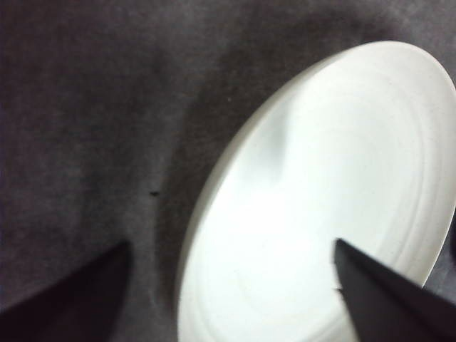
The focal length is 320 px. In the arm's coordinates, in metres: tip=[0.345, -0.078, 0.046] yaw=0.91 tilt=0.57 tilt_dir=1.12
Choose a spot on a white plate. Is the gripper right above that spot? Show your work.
White plate: pixel (335, 185)
Going straight down, the gripper lands at: (213, 232)
Gap right in the picture ≈ 0.077 m
Gap up in the picture ≈ 0.007 m
Picture right, in the arm's axes = (cos(yaw), sin(yaw)) = (cos(0.91), sin(0.91)) = (0.614, 0.790)
Picture up, in the arm's axes = (-sin(yaw), cos(yaw)) = (-0.790, 0.614)
Move = gap right * picture right + gap up * picture up = 0.077 * (0.614, 0.790) + 0.007 * (-0.790, 0.614) = (0.042, 0.065) m
Goal = tip + move = (0.345, -0.078) + (0.042, 0.065) = (0.387, -0.013) m
Distance to move = sqrt(0.042^2 + 0.065^2) = 0.077 m
Lined up (within 0.02 m)? 0.077 >= 0.02, so no
